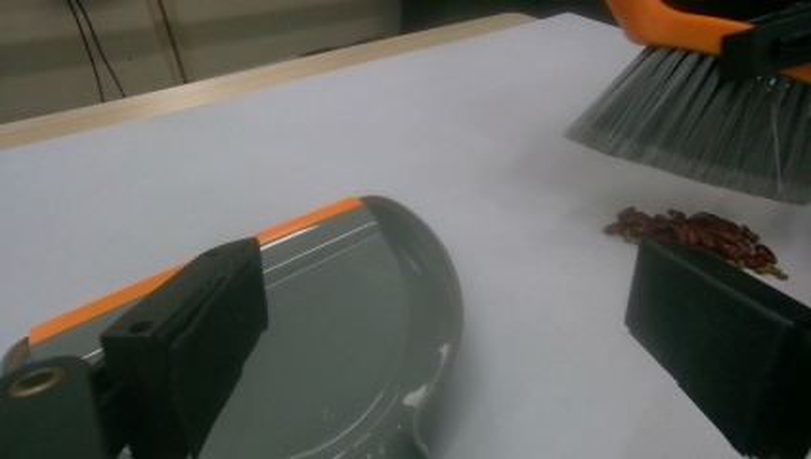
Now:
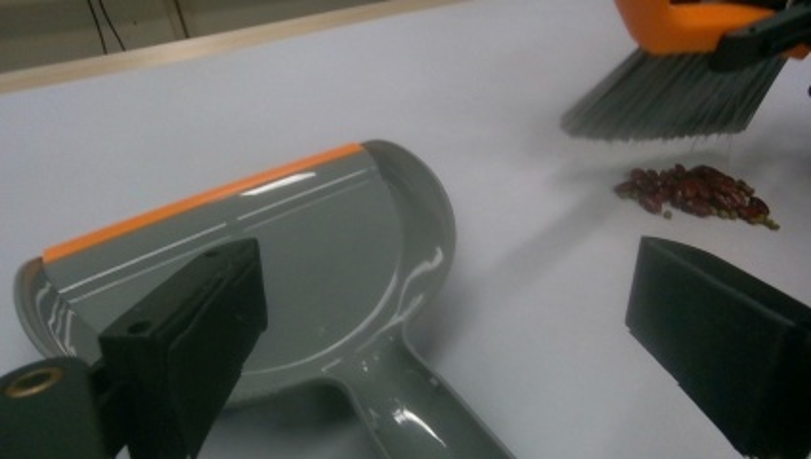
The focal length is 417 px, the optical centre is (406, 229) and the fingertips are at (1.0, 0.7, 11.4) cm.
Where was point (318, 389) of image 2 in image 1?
out of view
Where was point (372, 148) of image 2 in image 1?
[370, 203]
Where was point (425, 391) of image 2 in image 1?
out of view
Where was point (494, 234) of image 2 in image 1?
[499, 292]
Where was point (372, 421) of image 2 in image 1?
out of view
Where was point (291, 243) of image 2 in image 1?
[295, 308]
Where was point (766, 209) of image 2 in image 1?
[773, 258]
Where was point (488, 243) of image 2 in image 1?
[494, 303]
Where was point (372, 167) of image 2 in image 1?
[372, 222]
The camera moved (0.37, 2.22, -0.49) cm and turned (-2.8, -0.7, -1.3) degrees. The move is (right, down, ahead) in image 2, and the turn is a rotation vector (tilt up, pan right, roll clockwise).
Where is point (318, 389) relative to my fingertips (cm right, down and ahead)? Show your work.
Same point in image 1: out of view, so can't triangulate
Depth by eye ≈ 16.1 cm
Right of the camera = (x - centre x) × depth / focal length = (318 - 406) × 16.1 / 417 = -3.4 cm
Down from the camera = (y - centre y) × depth / focal length = (389 - 229) × 16.1 / 417 = 6.2 cm
Offset = (right, down, depth) - fingertips = (-3.4, 6.2, 16.1) - (1.0, 0.7, 11.4) = (-4.4, 5.5, 4.7) cm
If I closed now, would that point be between the fingertips? no
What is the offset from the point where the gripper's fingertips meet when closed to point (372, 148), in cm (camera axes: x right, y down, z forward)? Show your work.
Same point in image 1: (370, 203)
Lens distortion: small
Corrected for the turn = (370, 203) rotated by (2.8, 0.7, 1.3) degrees = (376, 182)
Parallax in y = 182 - 148 = 34 px
Pixels from centre = 182 - 229 = -47 px
Depth = (focal length × move down - pixels from centre × move ahead) / parallax = (417 × 2.22 - (-47) × (-0.49)) / 34 = (925.74 - 23.03) / 34 = 902.71 / 34 = 26.6 cm
Right of the camera = (x - centre x) × depth / focal length = (372 - 406) × 26.6 / 417 = -2.2 cm
Down from the camera = (y - centre y) × depth / focal length = (148 - 229) × 26.6 / 417 = -5.2 cm
Offset = (right, down, depth) - fingertips = (-2.2, -5.2, 26.6) - (1.0, 0.7, 11.4) = (-3.2, -5.9, 15.2) cm
If I closed now, would that point be between the fingertips? no
